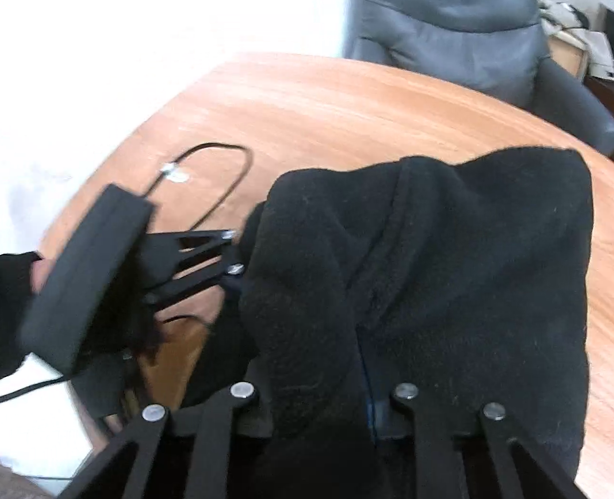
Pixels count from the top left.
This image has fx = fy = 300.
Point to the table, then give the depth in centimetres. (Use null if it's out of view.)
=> (379, 112), 35.0 cm
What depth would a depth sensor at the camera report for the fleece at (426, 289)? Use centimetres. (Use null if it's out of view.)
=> approx. 15.4 cm
